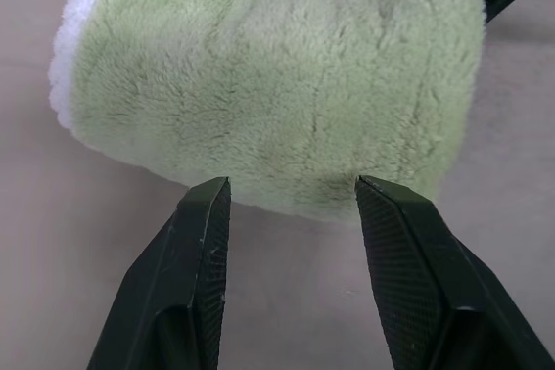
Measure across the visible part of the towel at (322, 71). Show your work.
Physical size: about 12.8 cm
Edges: (50, 71), (476, 71)
Size in pixels = 476 - 50 = 426 px
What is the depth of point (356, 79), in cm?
10.0
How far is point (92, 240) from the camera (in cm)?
12.6
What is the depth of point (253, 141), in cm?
10.8
